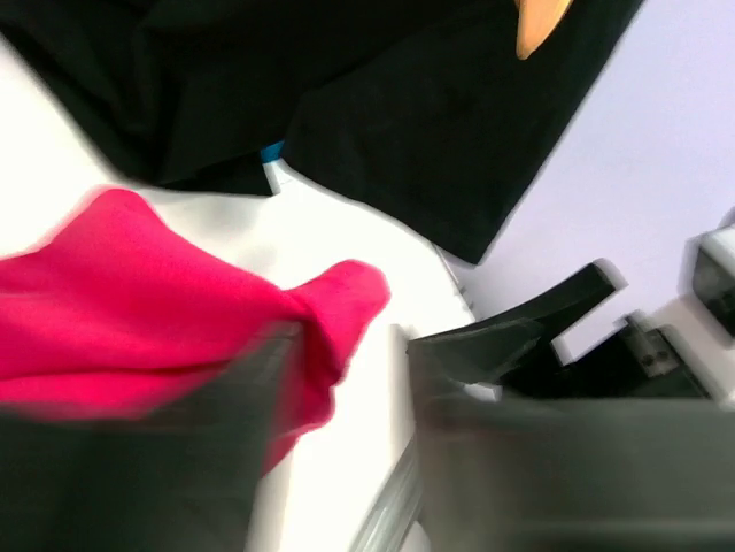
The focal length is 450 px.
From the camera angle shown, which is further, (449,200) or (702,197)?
(702,197)

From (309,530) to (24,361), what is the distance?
25.0cm

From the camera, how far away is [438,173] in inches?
11.75

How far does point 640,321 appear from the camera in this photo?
240mm

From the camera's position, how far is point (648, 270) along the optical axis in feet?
1.971

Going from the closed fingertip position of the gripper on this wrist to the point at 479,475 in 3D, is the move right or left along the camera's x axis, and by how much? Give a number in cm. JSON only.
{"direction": "right", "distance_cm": 2.2}

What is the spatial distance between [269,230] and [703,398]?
1.175 feet

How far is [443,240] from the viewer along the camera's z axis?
0.320 m

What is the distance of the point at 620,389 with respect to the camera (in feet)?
0.774

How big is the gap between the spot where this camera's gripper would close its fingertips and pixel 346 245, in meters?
0.377

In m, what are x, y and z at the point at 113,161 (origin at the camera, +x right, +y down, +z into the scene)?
(-0.185, -0.089, 0.337)

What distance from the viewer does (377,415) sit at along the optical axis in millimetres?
464

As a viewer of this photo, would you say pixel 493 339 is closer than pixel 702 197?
Yes

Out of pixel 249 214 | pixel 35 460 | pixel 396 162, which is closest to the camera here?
pixel 35 460

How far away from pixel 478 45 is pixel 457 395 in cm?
24.3

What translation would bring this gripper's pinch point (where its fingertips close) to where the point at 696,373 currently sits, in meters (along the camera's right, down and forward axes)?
(0.162, 0.026, 0.057)

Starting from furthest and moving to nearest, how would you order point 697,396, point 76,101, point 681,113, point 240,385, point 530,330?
point 681,113, point 76,101, point 530,330, point 697,396, point 240,385

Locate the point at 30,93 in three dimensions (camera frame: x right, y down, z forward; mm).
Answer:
(-233, -132, 317)

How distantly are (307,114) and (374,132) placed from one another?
53 millimetres

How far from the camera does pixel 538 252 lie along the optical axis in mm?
660

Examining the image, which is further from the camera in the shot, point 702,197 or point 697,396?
point 702,197

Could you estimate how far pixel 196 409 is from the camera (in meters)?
0.080

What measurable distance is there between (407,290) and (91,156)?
1.234 feet

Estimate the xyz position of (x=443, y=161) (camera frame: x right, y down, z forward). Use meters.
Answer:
(0.056, -0.077, 0.294)

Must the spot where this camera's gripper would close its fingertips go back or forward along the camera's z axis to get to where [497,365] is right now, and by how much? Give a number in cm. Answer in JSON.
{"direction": "forward", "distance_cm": 12.5}

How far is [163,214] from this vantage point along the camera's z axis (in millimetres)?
363

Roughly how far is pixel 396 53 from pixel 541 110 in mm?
98
